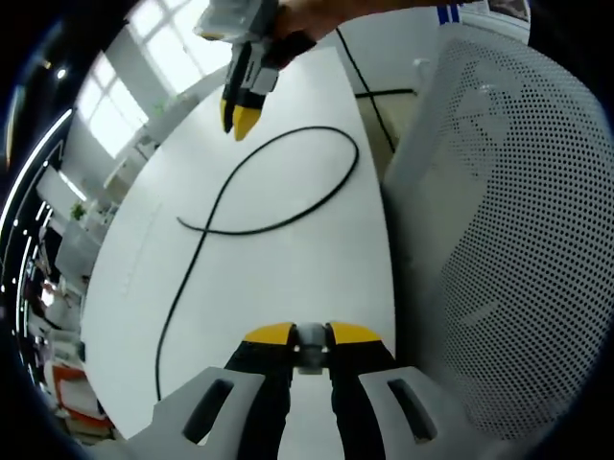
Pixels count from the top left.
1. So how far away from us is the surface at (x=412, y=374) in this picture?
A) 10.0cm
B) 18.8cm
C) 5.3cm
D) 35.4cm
C
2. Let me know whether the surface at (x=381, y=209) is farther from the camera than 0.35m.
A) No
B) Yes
A
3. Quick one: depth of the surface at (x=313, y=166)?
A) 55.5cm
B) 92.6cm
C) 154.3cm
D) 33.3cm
D
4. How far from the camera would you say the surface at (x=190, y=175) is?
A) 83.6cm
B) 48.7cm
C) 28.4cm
B
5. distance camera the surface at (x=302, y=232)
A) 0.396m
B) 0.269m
B
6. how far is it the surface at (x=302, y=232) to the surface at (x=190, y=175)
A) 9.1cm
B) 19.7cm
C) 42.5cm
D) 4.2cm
C
